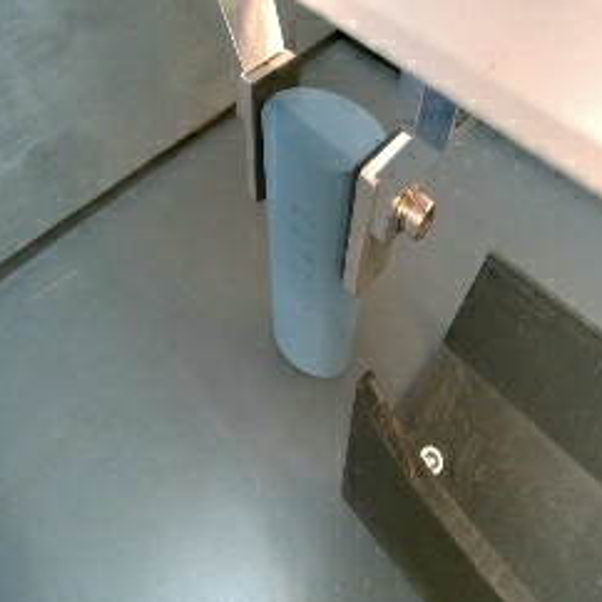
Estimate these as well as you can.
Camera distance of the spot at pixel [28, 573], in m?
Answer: Close to 0.157 meters.
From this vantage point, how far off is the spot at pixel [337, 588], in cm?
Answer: Approximately 15.4 centimeters.
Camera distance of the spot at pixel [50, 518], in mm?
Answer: Approximately 167 millimeters.
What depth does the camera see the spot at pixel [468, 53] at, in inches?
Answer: Roughly 2.6 inches from the viewpoint.
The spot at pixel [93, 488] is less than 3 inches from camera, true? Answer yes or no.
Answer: no
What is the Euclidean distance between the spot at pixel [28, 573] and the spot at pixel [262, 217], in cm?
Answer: About 18.0 centimeters.
